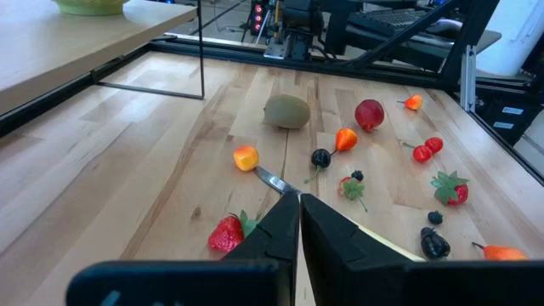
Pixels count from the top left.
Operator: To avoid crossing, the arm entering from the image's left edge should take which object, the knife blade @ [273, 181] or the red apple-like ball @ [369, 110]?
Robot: The knife blade.
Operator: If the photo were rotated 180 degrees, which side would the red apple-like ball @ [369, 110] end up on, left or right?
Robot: Left.
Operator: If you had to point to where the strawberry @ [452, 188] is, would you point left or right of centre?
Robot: Right.
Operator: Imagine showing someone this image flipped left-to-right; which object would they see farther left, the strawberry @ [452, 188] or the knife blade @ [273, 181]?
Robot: The strawberry.
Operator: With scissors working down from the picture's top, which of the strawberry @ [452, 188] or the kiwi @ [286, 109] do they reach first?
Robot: The kiwi.
